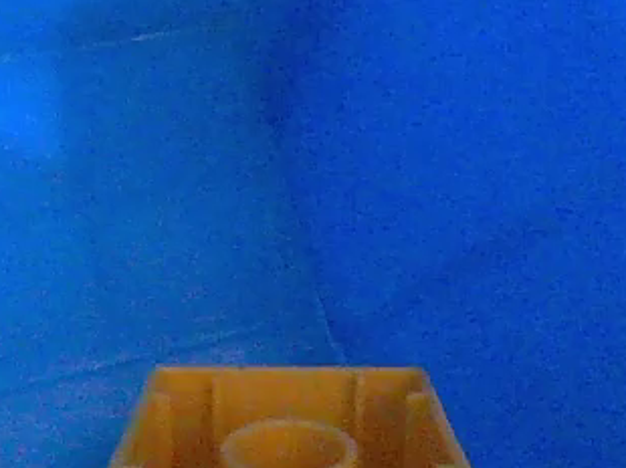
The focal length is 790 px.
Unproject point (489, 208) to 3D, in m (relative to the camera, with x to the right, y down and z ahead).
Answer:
(0.021, -0.003, 0.096)

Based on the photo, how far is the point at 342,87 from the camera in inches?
5.07

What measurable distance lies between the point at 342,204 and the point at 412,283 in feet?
0.082

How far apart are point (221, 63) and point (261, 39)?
0.038 feet

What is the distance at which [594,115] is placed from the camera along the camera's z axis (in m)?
0.075

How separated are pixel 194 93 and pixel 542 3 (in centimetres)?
9.9

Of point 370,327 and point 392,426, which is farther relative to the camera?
point 370,327

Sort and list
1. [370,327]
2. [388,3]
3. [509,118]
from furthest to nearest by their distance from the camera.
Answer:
[370,327] → [388,3] → [509,118]

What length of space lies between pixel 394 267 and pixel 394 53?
3.4cm

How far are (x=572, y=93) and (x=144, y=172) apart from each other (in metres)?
0.102

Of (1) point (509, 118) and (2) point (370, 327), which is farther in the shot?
(2) point (370, 327)

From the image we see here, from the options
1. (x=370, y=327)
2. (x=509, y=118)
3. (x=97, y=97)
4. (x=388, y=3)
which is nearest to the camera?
(x=509, y=118)

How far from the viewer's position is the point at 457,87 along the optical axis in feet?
0.318

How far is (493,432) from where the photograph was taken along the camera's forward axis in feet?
0.353

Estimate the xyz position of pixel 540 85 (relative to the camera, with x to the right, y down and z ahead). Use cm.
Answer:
(2.3, -1.5, 8.2)

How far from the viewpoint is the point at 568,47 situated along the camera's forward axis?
7.6 centimetres

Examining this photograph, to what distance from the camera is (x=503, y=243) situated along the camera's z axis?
0.095m

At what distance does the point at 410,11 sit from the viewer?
10.3cm

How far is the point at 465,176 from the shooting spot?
100 millimetres

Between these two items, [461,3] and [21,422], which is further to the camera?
[21,422]

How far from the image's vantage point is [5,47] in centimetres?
15.2

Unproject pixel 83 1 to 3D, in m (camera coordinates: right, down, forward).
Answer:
(-0.043, -0.044, 0.145)
